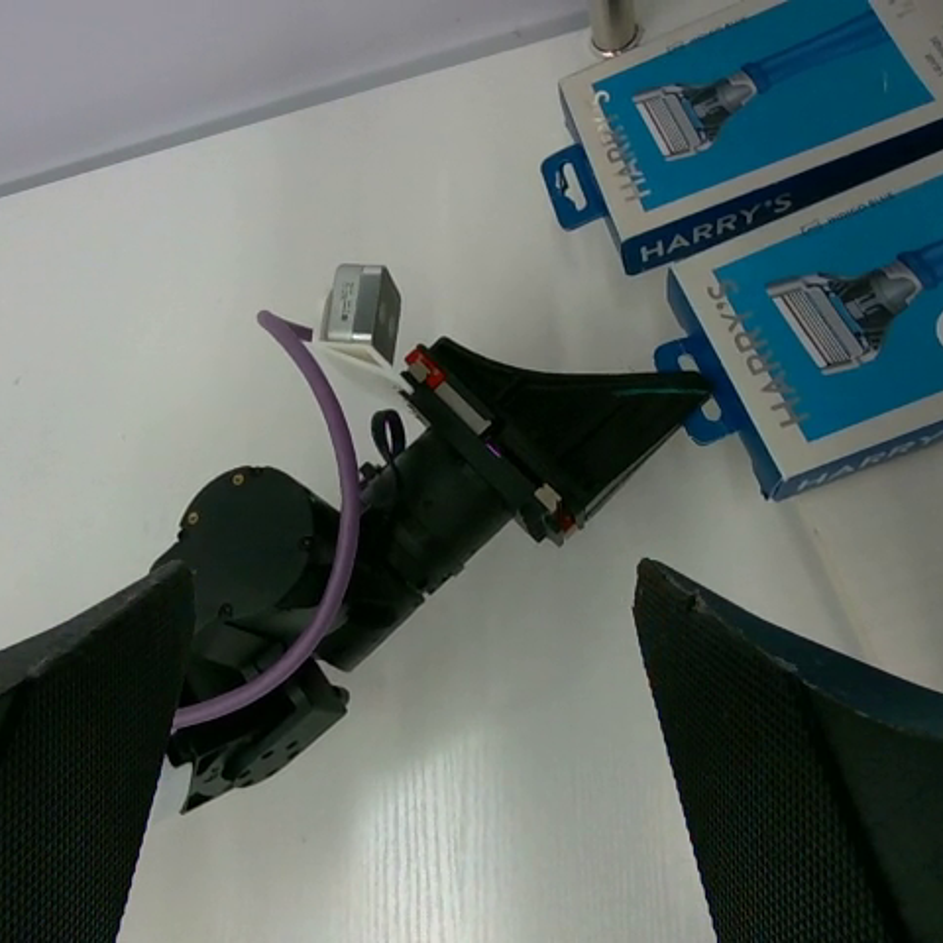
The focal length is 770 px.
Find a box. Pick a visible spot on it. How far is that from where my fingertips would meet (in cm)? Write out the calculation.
Where the fingertips would meet: at (409, 580), depth ≈ 14.9 cm
Box: at (865, 329), depth ≈ 31.8 cm
Forward = object depth - fingertip depth = 31.8 - 14.9 = 16.9 cm
Right of the fingertips ≈ 18.8 cm
Down from the fingertips ≈ -8.1 cm
Straight-line distance = √(forward² + right² + down²) = √(16.9² + 18.8² + (-8.1)²) = 26.5 cm
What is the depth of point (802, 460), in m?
0.312
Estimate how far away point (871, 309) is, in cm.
32.0
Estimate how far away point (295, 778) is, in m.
0.441
